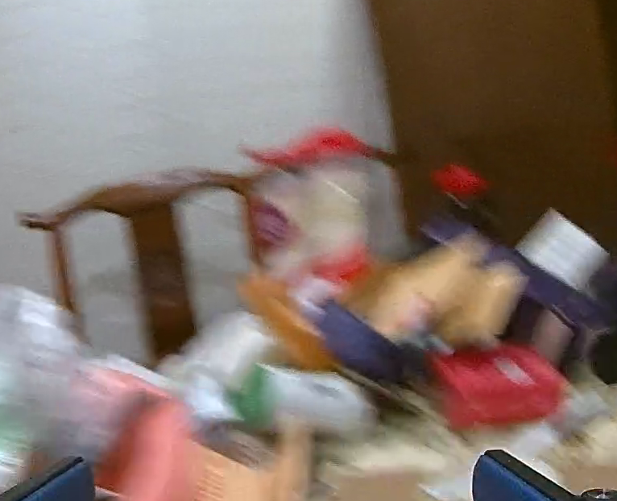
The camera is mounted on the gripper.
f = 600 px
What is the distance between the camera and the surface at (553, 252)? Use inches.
About 22.8 in.
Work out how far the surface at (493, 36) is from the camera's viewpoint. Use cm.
It's about 124.6 cm away.
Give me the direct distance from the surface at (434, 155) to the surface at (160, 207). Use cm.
I'd say 79.2 cm.
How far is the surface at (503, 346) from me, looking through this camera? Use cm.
47.3 cm from the camera.
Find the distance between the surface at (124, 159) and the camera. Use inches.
I'd say 56.3 in.
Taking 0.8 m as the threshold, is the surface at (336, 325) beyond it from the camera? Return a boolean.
false
